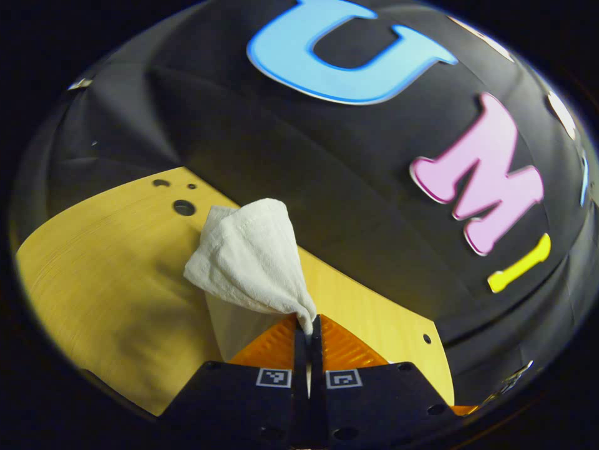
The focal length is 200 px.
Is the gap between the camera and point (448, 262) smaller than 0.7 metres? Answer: yes
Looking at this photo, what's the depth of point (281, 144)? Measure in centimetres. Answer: 30.6
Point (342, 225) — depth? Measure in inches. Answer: 15.2
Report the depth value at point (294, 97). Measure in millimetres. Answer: 242
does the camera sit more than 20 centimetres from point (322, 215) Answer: yes
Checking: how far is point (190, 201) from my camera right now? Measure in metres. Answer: 0.388
